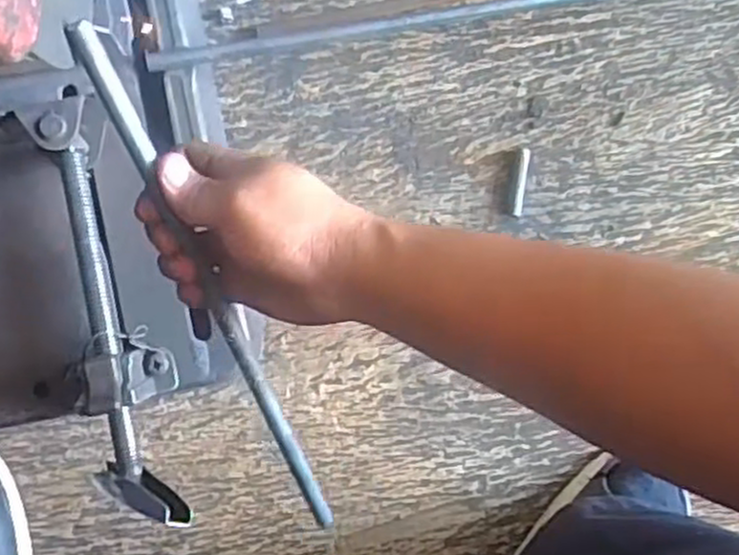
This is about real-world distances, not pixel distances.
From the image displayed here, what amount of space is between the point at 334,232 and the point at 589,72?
1.266 feet

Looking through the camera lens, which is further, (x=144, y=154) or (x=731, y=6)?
(x=731, y=6)

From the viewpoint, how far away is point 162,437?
0.61 m

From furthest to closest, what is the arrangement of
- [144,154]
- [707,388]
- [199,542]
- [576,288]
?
1. [199,542]
2. [144,154]
3. [576,288]
4. [707,388]

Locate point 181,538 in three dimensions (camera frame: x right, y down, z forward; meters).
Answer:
(-0.151, 0.209, 0.611)

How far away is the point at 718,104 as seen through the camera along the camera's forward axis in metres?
0.65

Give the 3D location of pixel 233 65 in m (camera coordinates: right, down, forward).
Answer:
(-0.111, -0.173, 0.621)

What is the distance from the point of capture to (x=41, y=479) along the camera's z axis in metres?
0.60

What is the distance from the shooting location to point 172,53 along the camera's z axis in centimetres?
54.8

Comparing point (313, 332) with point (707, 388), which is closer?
point (707, 388)

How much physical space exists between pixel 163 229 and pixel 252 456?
28.4 centimetres

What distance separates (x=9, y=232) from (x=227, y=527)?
0.28 metres

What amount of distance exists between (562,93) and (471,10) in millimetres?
121

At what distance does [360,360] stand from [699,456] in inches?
14.52

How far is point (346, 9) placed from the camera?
0.63 meters

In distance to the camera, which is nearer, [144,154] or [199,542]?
[144,154]

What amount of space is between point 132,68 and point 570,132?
14.04 inches

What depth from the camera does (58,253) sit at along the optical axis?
1.774 feet

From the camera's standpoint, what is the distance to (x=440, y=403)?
0.64 m

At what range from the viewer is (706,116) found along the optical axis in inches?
25.72

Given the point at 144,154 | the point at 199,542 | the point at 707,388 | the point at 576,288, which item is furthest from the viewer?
the point at 199,542

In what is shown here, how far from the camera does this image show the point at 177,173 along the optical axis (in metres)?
0.38

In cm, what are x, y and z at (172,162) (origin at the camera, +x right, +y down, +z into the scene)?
(-9.7, -5.7, 37.4)
